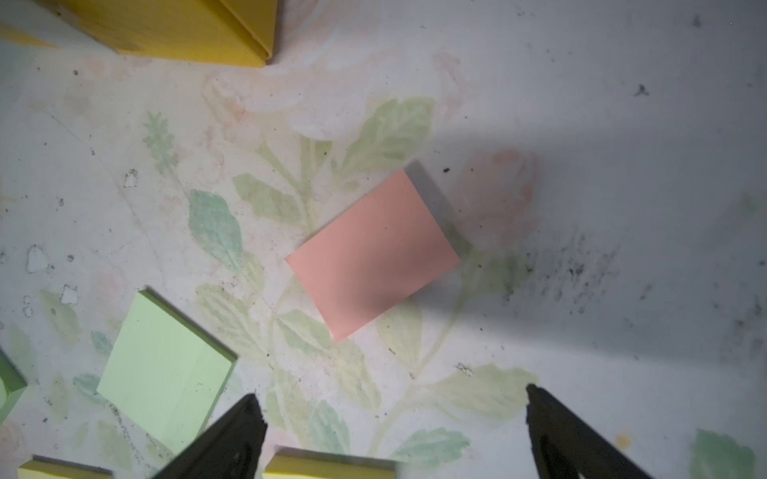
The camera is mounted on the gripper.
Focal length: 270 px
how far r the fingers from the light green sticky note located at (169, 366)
0.163 metres
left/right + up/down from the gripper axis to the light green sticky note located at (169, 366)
left by 0.144 metres, down by 0.050 metres
